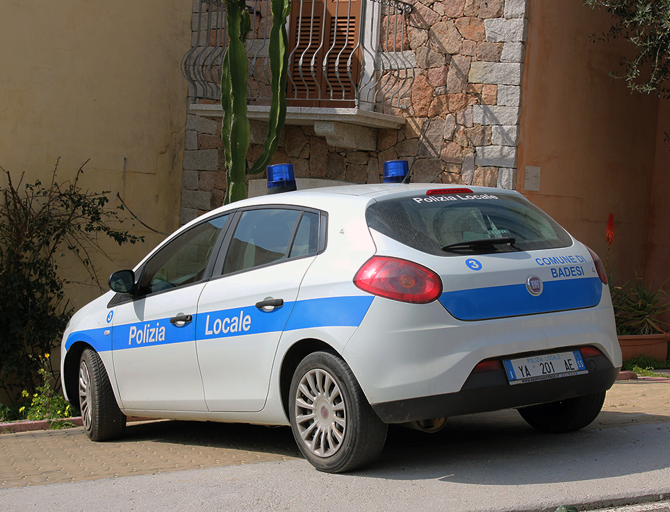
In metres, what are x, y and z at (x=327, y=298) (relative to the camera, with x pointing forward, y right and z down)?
(4.27, -0.04, 0.22)

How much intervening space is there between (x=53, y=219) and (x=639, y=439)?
25.1 ft

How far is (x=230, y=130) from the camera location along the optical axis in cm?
953

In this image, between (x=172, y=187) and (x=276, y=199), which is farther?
(x=172, y=187)

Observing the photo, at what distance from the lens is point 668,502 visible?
3.83 m

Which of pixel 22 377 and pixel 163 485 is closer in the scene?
pixel 163 485

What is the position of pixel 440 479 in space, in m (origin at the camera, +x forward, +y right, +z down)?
(4.15, 0.54, 1.15)

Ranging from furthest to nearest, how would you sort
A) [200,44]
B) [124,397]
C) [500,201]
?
[200,44] → [124,397] → [500,201]

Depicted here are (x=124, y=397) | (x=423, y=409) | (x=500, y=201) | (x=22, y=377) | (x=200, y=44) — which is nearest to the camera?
(x=423, y=409)

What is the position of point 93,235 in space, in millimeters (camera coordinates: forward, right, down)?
(10912, -3275, -283)

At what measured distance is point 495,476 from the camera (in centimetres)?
418

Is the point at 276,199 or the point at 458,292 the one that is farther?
the point at 276,199

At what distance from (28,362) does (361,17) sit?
6.04 m

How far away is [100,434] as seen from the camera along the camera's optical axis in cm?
613

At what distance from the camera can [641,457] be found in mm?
4540

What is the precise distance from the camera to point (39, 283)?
9.84 m

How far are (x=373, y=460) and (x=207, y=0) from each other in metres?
9.18

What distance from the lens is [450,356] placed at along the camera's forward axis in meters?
4.03

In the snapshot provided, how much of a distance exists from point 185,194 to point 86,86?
7.12 feet

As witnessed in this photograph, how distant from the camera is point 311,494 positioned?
395cm

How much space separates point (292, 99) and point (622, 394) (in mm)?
6168

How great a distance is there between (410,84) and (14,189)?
517cm

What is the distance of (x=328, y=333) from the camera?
13.8ft
